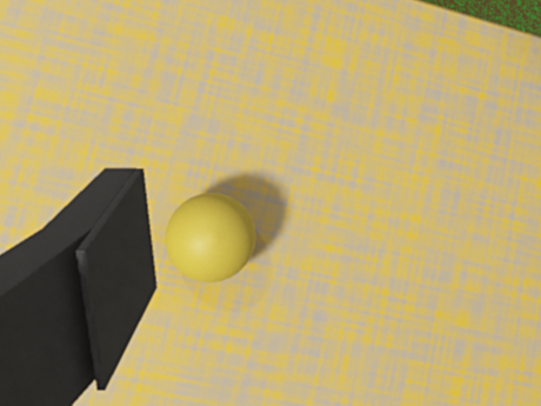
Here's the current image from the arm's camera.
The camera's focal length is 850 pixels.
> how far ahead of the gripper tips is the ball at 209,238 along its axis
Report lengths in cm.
around 21.4 centimeters
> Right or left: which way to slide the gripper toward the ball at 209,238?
left
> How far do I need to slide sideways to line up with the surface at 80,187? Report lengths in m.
left by 0.157 meters
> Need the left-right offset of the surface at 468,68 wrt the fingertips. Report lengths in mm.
right by 39 millimeters
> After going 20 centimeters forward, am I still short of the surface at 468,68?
yes
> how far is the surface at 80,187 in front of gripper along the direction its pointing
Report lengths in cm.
around 24.7 centimeters
